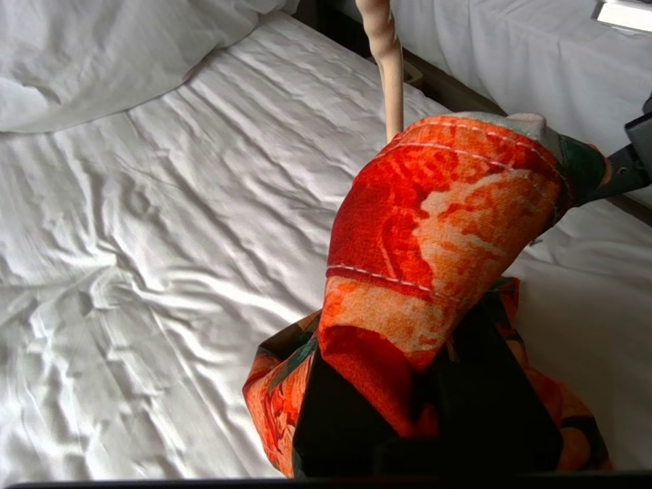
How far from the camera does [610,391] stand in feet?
1.318

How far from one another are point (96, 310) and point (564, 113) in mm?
1116

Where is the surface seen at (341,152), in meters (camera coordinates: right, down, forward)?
(0.023, -0.141, 0.684)

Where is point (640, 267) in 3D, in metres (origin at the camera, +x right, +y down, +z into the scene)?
(0.367, 0.027, 0.495)

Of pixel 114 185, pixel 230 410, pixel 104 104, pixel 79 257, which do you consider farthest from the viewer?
pixel 104 104

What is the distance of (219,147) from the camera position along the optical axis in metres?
0.713

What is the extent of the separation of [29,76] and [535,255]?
78.0 cm

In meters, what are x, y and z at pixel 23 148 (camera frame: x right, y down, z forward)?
(-0.488, -0.155, 0.739)

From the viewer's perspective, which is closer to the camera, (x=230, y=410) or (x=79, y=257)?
(x=230, y=410)

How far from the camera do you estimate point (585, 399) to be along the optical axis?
15.69 inches

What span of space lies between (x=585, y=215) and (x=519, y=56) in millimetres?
749

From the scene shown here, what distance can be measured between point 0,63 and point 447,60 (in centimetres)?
113.1

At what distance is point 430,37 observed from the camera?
138.4 centimetres

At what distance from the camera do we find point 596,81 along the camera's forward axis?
990 mm

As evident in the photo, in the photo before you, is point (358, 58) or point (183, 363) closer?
point (183, 363)

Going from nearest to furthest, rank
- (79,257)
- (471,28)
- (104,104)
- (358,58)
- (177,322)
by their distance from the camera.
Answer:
(177,322), (79,257), (104,104), (358,58), (471,28)

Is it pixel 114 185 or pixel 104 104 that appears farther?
pixel 104 104

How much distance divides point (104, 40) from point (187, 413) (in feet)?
2.083

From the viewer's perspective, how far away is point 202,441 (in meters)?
0.409

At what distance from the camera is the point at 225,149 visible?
2.319 ft

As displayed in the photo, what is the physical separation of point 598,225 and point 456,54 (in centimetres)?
95.2

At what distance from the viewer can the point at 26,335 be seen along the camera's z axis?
19.70 inches

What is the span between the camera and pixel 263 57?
2.975 ft
